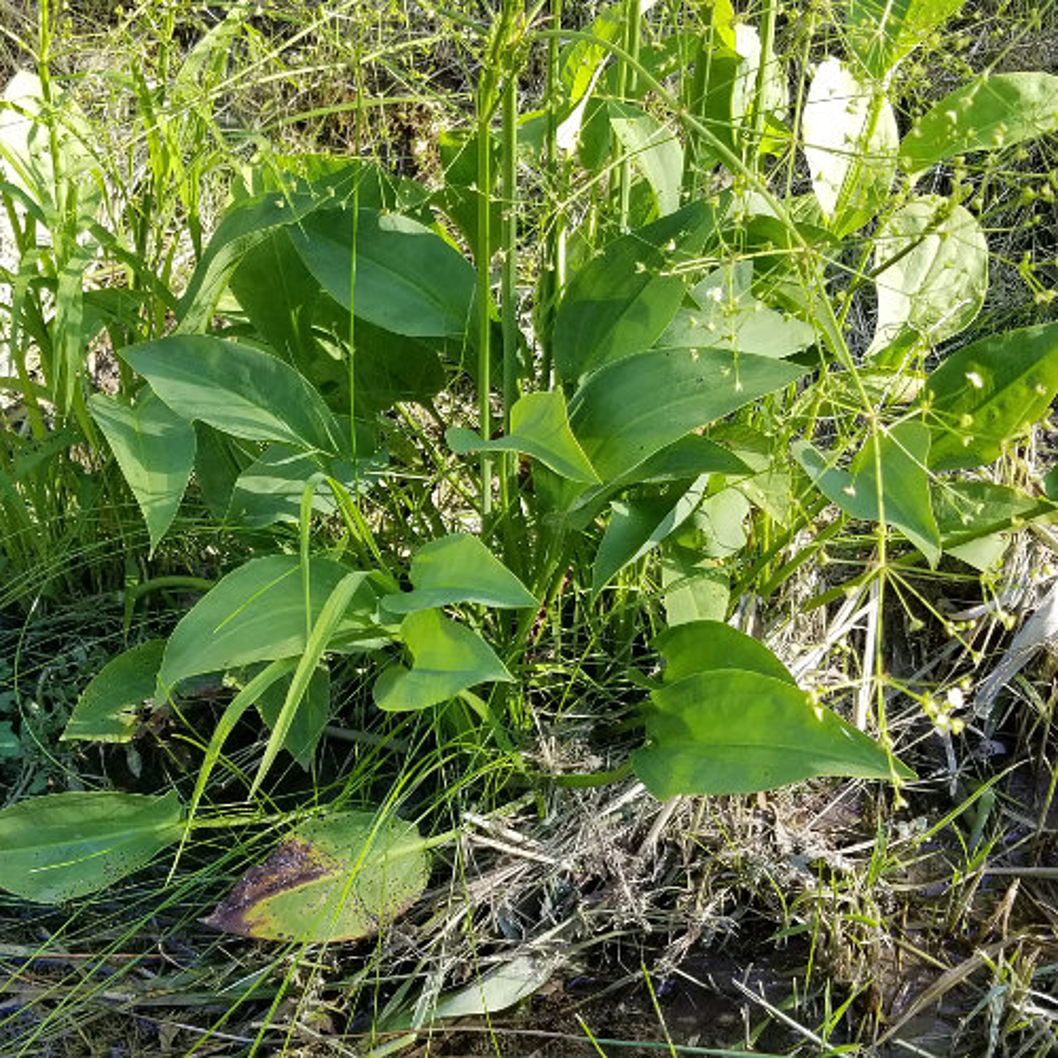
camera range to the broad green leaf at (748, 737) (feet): 3.7
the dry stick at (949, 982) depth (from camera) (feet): 4.0
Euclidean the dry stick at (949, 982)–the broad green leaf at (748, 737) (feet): 0.7
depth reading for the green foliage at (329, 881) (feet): 3.9
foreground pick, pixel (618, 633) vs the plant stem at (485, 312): plant stem at (485, 312)
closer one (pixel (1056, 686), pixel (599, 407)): pixel (599, 407)
